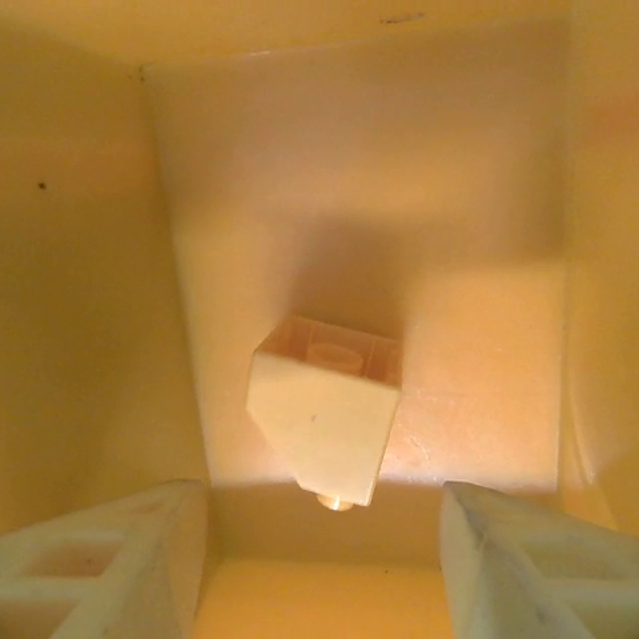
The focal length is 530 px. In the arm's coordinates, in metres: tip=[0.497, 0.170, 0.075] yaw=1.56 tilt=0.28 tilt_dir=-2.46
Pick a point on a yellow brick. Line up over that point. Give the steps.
Yellow brick: pixel (325, 413)
Going straight down, the gripper lands at: (337, 458)
Gap right in the picture: about -0.002 m
Gap up in the picture: about 0.010 m
Picture right, in the arm's axes = (cos(yaw), sin(yaw)) = (cos(1.56), sin(1.56)) = (0.011, 1.000)
Picture up, in the arm's axes = (-sin(yaw), cos(yaw)) = (-1.000, 0.011)
Move = gap right * picture right + gap up * picture up = -0.002 * (0.011, 1.000) + 0.010 * (-1.000, 0.011) = (-0.010, -0.002) m
Target = tip + move = (0.497, 0.170) + (-0.010, -0.002) = (0.487, 0.168) m
Length of the move = sqrt((-0.010)^2 + (-0.002)^2) = 0.010 m
Already lined up (within 0.02 m)? 0.010 < 0.02, so yes
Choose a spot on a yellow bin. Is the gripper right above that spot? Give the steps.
Yellow bin: pixel (52, 266)
Going straight down, the gripper lands at: (337, 458)
Gap right in the picture: about -0.052 m
Gap up in the picture: about 0.040 m
Picture right, in the arm's axes = (cos(yaw), sin(yaw)) = (cos(1.56), sin(1.56)) = (0.011, 1.000)
Picture up, in the arm's axes = (-sin(yaw), cos(yaw)) = (-1.000, 0.011)
Move = gap right * picture right + gap up * picture up = -0.052 * (0.011, 1.000) + 0.040 * (-1.000, 0.011) = (-0.041, -0.052) m
Target = tip + move = (0.497, 0.170) + (-0.041, -0.052) = (0.456, 0.118) m
Length of the move = sqrt((-0.041)^2 + (-0.052)^2) = 0.066 m
Lined up (within 0.02 m)? 0.066 >= 0.02, so no
